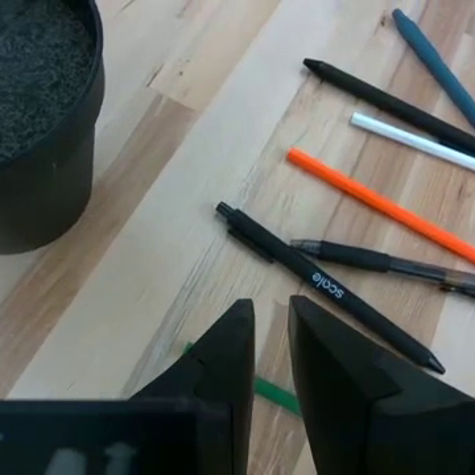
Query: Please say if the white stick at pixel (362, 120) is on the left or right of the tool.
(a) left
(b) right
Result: b
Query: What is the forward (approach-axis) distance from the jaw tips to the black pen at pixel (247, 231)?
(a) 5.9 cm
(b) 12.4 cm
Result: b
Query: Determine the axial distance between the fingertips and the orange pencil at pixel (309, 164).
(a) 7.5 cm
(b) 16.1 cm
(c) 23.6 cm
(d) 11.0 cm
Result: b
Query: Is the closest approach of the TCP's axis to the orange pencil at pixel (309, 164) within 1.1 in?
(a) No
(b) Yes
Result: a
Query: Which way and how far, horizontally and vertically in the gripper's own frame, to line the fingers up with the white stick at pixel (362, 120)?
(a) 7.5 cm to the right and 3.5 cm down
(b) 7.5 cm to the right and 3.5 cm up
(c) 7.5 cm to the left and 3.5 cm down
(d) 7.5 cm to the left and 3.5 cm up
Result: b
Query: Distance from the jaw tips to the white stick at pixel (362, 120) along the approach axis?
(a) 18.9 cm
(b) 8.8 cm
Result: a
